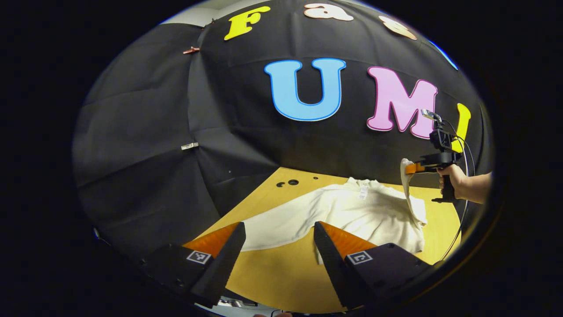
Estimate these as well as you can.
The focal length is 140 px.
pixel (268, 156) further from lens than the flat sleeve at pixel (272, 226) yes
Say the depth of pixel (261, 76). 52.4 cm
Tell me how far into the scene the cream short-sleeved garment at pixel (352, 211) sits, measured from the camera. 46.2 cm
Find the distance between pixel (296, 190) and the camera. 62.6 cm
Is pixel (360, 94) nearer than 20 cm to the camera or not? no
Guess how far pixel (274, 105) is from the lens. 57.8 cm
